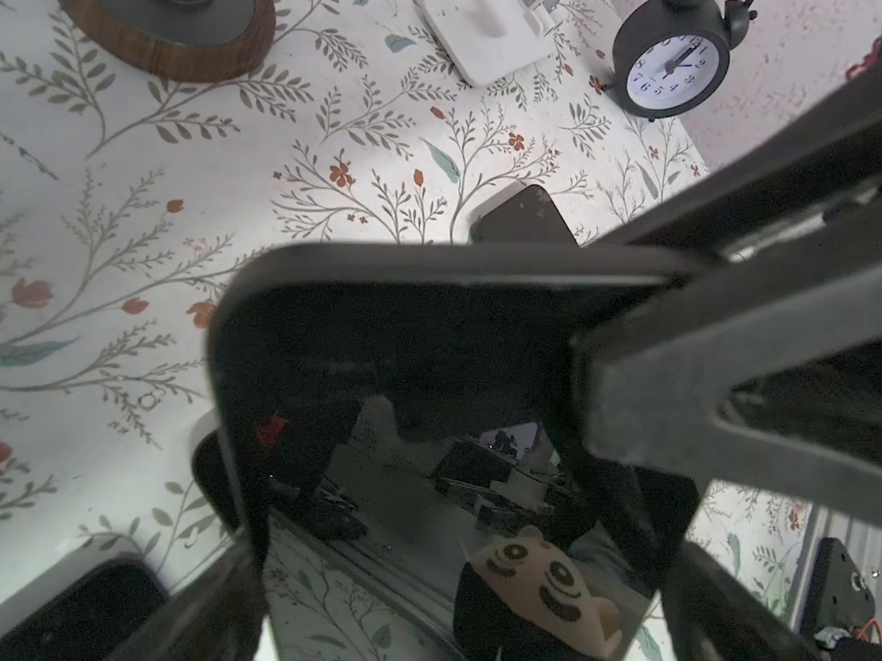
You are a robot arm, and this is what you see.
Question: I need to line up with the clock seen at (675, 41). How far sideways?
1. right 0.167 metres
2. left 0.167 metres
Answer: 1.

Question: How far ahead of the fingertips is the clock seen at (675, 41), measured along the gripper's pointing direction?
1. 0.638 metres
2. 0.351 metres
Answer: 2.

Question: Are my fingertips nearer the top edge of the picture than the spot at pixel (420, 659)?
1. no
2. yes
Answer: 2.

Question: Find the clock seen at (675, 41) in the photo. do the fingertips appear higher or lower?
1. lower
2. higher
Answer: 1.

